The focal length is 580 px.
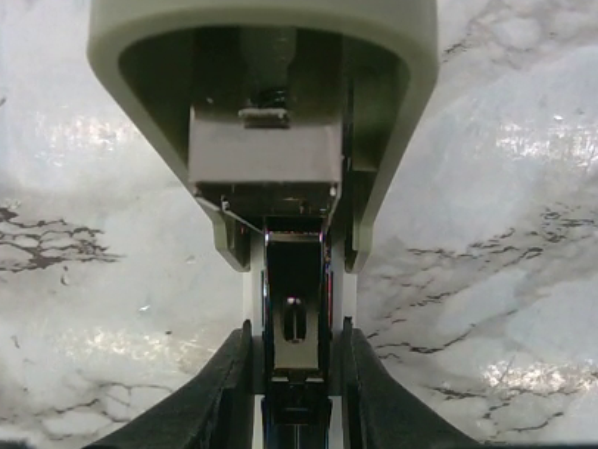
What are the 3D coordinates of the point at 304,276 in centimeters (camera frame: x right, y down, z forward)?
(0.1, 1.1, 12.3)

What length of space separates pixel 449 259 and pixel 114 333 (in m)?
0.11

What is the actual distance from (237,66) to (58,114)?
0.386 feet

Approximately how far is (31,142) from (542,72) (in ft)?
0.49

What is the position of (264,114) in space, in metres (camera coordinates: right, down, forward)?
(-0.005, -0.015, 0.081)

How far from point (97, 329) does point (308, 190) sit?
0.13 metres

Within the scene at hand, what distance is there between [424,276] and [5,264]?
13.4cm

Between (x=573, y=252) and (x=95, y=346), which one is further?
(x=95, y=346)

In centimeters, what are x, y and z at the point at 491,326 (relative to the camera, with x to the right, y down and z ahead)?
(5.6, 3.0, 16.4)

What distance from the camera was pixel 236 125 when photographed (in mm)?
81

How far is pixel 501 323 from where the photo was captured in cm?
16.4

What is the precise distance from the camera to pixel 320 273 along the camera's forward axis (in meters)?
0.12

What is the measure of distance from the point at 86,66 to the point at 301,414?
0.12 m

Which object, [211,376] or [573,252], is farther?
[573,252]

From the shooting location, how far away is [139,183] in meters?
0.18

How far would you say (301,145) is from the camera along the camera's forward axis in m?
0.08

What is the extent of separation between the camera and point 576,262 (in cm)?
15.8

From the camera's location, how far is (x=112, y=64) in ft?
0.23

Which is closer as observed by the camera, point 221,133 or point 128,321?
point 221,133

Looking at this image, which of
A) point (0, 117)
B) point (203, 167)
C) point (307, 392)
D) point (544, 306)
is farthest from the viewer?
point (0, 117)

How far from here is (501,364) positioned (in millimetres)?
165

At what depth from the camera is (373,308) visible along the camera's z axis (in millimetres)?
170

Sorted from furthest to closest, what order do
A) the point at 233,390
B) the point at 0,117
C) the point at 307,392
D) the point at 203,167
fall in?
1. the point at 0,117
2. the point at 307,392
3. the point at 233,390
4. the point at 203,167
